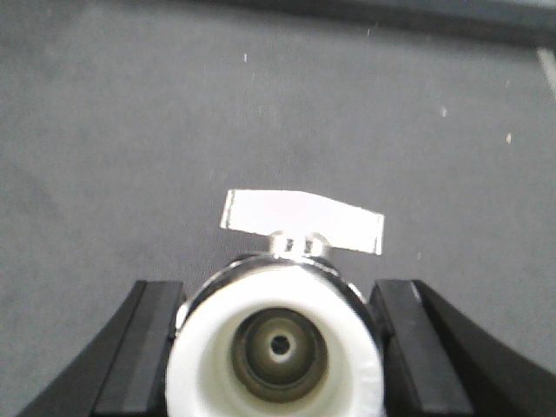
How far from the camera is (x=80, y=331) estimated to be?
414 millimetres

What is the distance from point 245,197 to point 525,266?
0.44m

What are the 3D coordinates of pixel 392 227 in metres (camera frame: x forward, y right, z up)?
(0.524, 0.140, -0.040)

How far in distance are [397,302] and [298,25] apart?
697 mm

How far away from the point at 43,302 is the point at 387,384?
0.43m

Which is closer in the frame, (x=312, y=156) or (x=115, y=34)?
(x=312, y=156)

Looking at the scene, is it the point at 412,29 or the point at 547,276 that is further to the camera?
the point at 412,29

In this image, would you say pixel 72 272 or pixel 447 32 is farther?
pixel 447 32

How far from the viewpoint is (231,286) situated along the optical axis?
9.1 centimetres

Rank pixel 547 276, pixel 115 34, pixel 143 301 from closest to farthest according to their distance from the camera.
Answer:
1. pixel 143 301
2. pixel 547 276
3. pixel 115 34

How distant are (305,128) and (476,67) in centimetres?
32.8

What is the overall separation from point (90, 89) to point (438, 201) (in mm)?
491

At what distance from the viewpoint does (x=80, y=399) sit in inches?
2.77

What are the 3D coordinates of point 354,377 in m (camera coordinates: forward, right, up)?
(0.089, 0.016, -0.038)

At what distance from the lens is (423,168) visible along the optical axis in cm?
58.3

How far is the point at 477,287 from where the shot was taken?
0.49 metres

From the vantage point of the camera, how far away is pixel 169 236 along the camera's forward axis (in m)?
0.48

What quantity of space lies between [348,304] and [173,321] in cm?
3.8

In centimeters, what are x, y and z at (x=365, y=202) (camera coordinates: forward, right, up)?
(54.0, 11.0, -1.1)

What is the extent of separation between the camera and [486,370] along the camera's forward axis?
0.07 meters

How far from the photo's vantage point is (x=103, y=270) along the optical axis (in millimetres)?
452

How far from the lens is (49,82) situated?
597mm

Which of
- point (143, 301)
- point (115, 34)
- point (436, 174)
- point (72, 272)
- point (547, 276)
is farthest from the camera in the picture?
point (115, 34)
